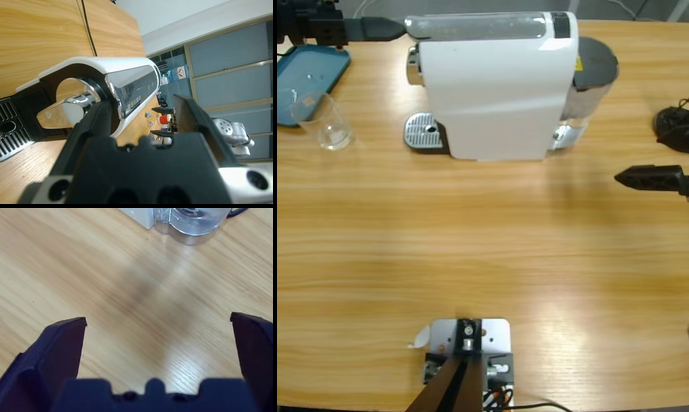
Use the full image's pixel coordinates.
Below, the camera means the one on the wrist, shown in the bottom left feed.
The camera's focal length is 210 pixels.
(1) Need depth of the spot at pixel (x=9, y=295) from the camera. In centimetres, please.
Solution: 27.8 centimetres.
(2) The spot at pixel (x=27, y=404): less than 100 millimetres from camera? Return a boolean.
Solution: True
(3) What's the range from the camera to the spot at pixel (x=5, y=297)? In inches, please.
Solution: 10.9 inches.
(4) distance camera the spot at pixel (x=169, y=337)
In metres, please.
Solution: 0.250 metres.
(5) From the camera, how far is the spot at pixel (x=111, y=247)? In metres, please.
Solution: 0.270 metres.
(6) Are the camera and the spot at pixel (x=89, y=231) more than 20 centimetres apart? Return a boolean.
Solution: True
